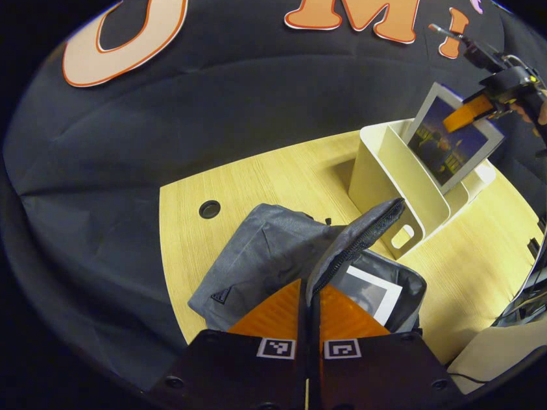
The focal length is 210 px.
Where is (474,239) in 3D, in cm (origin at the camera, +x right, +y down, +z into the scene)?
(52.0, 11.4, 34.7)

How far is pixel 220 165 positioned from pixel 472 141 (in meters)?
0.622

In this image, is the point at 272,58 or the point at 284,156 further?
the point at 284,156

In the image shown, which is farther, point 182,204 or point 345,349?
point 182,204

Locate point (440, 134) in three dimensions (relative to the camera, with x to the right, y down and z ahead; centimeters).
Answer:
(30.9, -15.2, 27.4)

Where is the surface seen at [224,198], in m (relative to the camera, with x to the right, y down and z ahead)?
(-0.133, -0.018, 0.543)

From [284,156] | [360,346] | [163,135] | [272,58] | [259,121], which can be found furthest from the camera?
[284,156]

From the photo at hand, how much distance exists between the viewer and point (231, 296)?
33.6cm

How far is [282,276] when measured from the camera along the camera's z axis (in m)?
0.358

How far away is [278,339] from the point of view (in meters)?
0.070

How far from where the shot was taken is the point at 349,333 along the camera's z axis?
0.074 m

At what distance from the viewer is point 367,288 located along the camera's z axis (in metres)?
0.312

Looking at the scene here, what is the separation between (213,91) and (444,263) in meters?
0.667

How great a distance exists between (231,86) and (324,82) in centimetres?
22.7

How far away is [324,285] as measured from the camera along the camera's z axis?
0.122 meters

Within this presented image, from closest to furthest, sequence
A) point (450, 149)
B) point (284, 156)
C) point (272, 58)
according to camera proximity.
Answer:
point (450, 149), point (272, 58), point (284, 156)

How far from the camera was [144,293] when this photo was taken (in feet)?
1.612

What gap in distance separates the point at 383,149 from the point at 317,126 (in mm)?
229

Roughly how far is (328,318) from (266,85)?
466 millimetres

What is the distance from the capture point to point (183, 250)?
46.6 centimetres

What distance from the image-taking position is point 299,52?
316 mm

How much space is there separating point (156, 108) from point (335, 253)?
438mm

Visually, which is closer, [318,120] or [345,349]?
[345,349]
